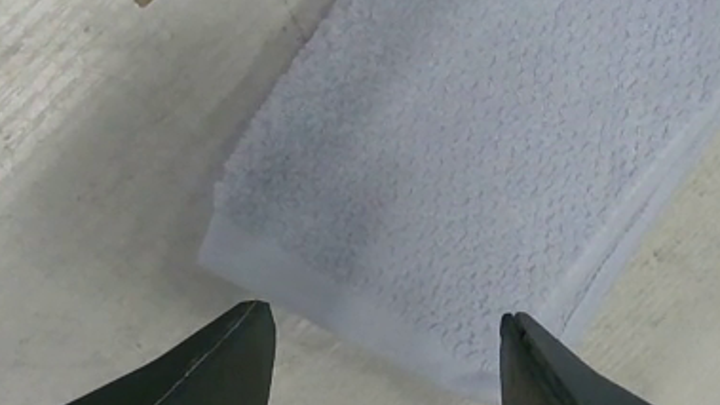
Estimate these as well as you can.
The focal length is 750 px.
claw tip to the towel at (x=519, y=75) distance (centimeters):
9
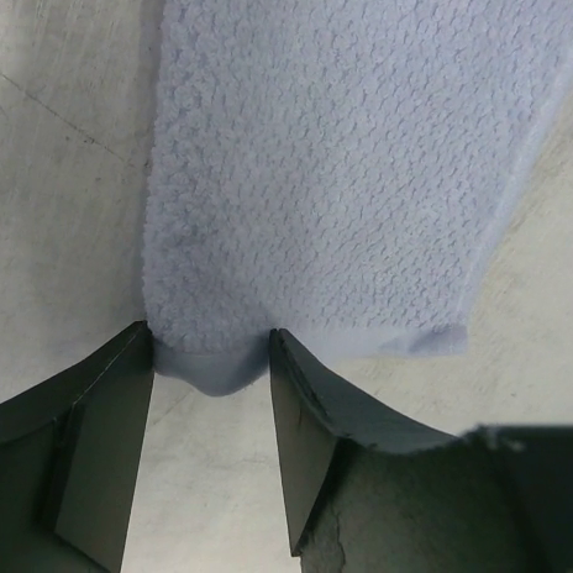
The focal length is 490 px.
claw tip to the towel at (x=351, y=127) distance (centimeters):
7
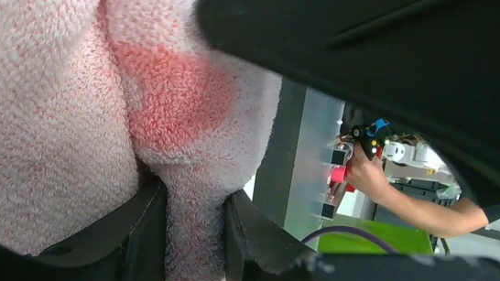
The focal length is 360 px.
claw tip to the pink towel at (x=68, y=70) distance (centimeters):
7
